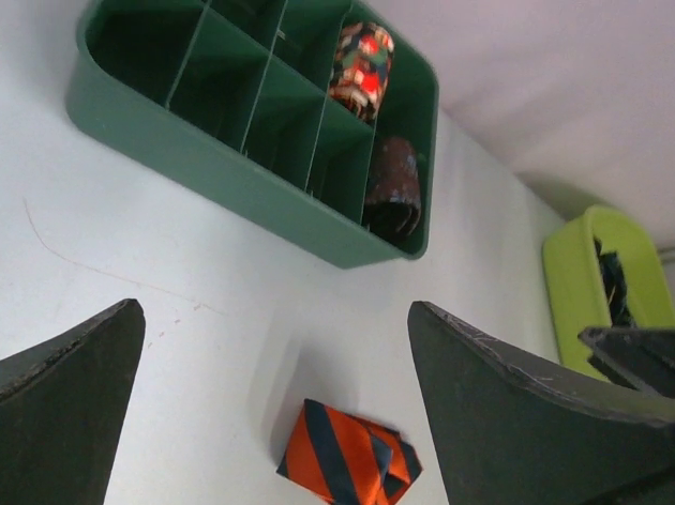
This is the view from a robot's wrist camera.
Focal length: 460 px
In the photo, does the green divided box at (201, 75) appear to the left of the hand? Yes
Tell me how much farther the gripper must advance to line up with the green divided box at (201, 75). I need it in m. 0.281
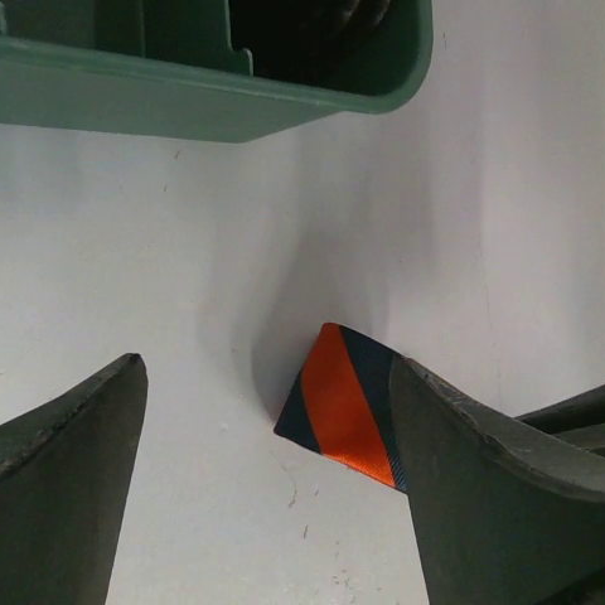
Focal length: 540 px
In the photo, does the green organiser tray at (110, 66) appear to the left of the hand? Yes
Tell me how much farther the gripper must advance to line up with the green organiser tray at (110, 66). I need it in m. 0.035
